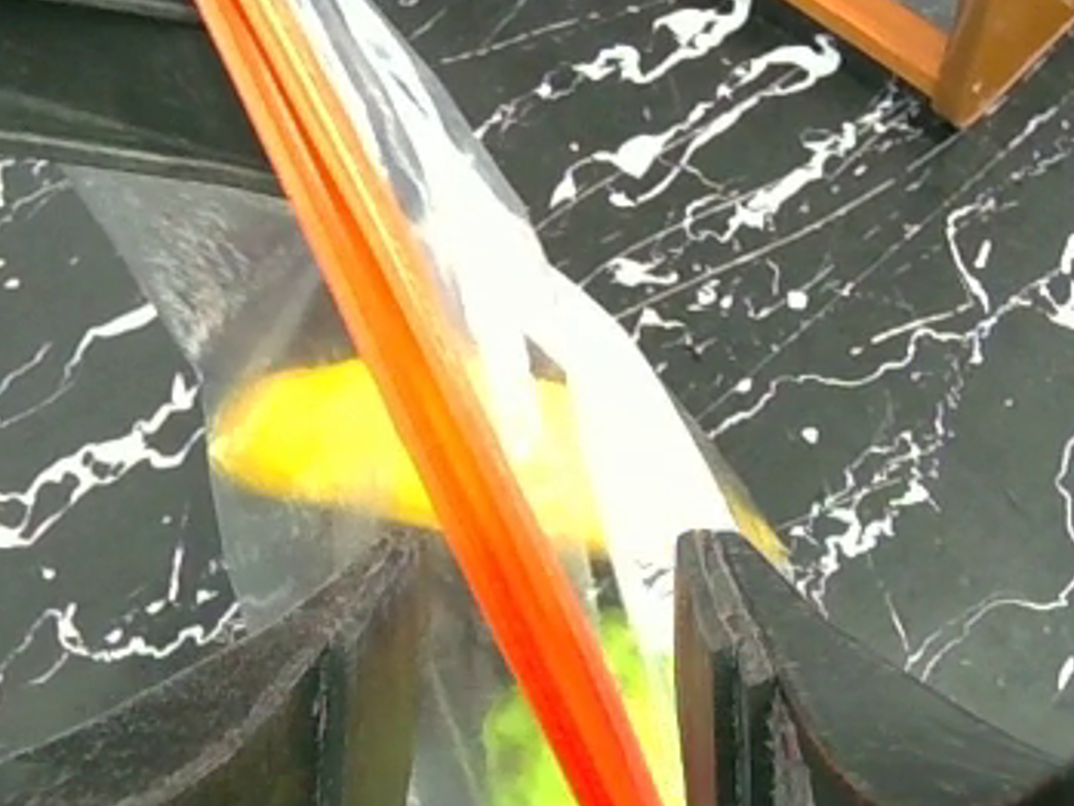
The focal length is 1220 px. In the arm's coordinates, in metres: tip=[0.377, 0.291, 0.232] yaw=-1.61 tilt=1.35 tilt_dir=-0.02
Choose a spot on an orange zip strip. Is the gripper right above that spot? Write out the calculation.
Orange zip strip: at (346, 204)
Spot straight below the gripper: (561, 580)
Offset right in the picture ≈ -0.024 m
Offset up in the picture ≈ 0.038 m
Picture right, in the arm's axes = (cos(yaw), sin(yaw)) = (cos(-1.61), sin(-1.61)) = (-0.039, -0.999)
Picture up, in the arm's axes = (-sin(yaw), cos(yaw)) = (0.999, -0.039)
Move = offset right · picture right + offset up · picture up = -0.024 · (-0.039, -0.999) + 0.038 · (0.999, -0.039) = (0.039, 0.022) m
Goal = tip + move = (0.377, 0.291) + (0.039, 0.022) = (0.416, 0.313) m
Distance to move = √(0.039² + 0.022²) = 0.045 m
Lined up (within 0.02 m)? 0.045 ≥ 0.02, so no
